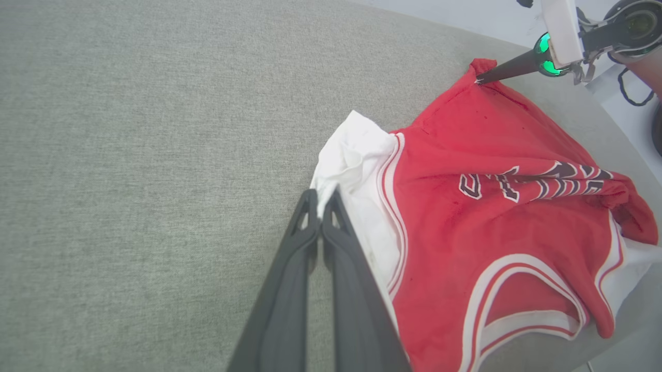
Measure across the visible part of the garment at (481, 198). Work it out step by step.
True size ≈ 24.4 cm
Edges: (429, 106), (558, 335)
Size in the image = sqrt((558 - 429)^2 + (335 - 106)^2) = 263 px
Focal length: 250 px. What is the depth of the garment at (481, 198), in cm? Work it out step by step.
Distance = focal length * true size / size in the image = 250 * 24.4 / 263 = 23.2 cm
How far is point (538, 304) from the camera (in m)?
0.209
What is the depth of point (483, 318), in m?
0.187
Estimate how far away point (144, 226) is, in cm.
15.4
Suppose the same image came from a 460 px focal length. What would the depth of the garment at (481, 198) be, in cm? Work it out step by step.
Distance = focal length * true size / size in the image = 460 * 24.4 / 263 = 42.7 cm
